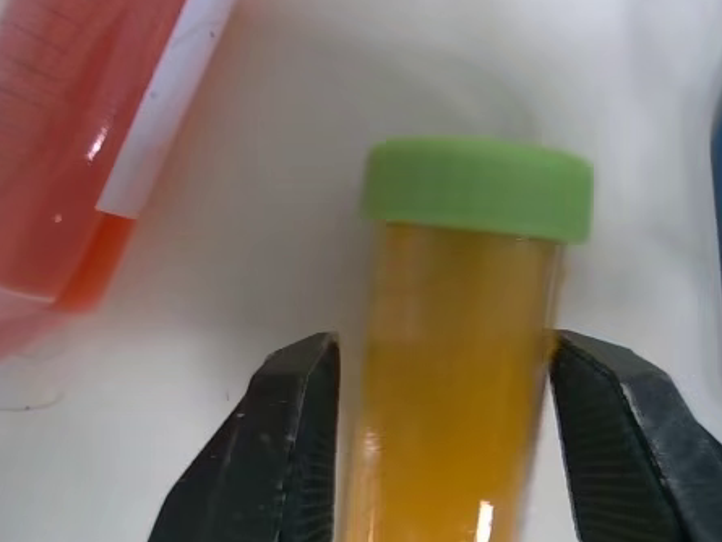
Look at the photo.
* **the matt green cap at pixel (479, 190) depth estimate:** 9.1 centimetres.
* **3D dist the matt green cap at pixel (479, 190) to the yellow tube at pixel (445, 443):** 3.8 centimetres.
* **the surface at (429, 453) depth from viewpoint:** 9.6 centimetres.
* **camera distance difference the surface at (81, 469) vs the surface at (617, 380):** 3.3 centimetres.
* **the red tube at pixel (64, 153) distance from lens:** 9.2 centimetres.
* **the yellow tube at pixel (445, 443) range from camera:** 9.5 centimetres.
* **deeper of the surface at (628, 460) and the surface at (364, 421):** The surface at (364, 421).
